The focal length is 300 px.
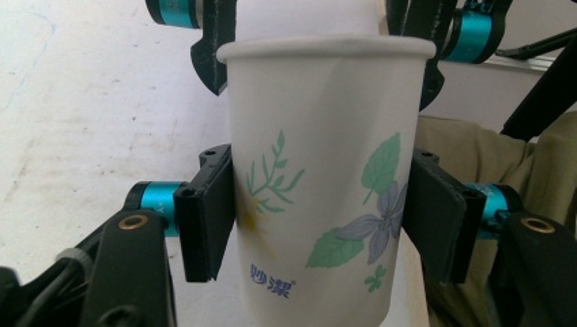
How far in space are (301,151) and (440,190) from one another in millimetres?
36

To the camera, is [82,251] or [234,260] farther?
[234,260]

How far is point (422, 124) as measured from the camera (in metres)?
0.339

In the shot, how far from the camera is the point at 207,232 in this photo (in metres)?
0.071

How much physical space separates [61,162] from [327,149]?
222 millimetres

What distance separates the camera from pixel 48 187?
7.83 inches

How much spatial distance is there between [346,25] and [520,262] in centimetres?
27.7

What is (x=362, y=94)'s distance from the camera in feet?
0.205

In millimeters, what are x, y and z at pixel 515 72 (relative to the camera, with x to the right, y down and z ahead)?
(926, -370, 1197)

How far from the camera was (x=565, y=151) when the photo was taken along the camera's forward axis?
27.3 cm

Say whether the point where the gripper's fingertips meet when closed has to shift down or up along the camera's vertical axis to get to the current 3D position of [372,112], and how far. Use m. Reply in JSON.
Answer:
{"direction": "up", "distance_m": 0.018}

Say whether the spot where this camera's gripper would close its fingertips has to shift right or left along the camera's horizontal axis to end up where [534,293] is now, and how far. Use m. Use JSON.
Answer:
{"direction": "right", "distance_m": 0.033}

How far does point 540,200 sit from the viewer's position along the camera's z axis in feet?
0.878

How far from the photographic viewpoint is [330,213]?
70mm

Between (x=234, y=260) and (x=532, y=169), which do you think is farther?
(x=532, y=169)

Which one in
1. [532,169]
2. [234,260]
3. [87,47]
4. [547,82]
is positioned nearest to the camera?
[234,260]

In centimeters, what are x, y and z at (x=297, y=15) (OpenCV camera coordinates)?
(0.9, -14.6, 29.1)

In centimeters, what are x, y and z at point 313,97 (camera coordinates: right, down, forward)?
(0.5, -1.4, 6.2)

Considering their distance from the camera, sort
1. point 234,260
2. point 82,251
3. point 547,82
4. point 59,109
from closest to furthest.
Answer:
point 82,251 < point 234,260 < point 59,109 < point 547,82

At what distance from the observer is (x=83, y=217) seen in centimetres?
19.0

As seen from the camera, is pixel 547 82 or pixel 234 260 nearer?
pixel 234 260

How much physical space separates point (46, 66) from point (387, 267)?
308mm

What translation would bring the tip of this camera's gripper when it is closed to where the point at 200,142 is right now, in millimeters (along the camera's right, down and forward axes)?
(-75, -23, 105)

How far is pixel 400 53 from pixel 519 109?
456 mm

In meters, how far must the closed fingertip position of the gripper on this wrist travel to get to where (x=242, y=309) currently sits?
0.101

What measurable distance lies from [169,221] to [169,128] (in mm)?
167

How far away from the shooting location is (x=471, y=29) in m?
0.086
